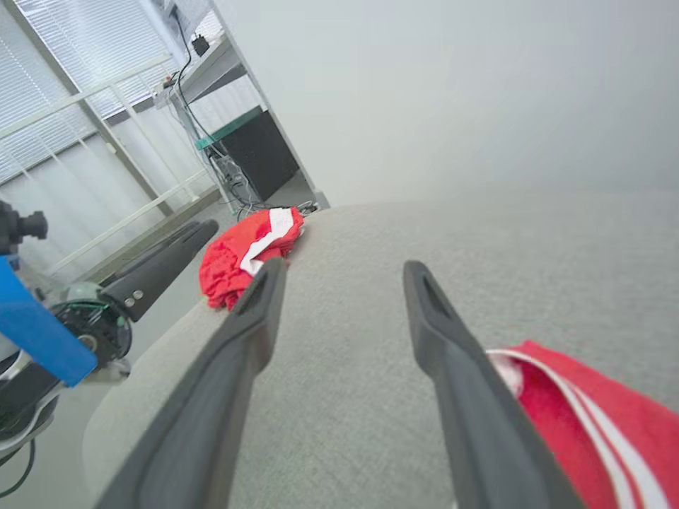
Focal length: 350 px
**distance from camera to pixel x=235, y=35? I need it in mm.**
Close to 923 mm.

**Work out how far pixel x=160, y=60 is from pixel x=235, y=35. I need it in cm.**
Just about 207.0 cm.

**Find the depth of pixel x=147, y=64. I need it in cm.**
245.1 cm from the camera.

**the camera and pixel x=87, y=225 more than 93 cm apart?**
Yep

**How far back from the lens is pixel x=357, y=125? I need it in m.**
Estimated at 0.843 m.

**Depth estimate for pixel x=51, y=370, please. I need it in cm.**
It's roughly 17.1 cm from the lens.

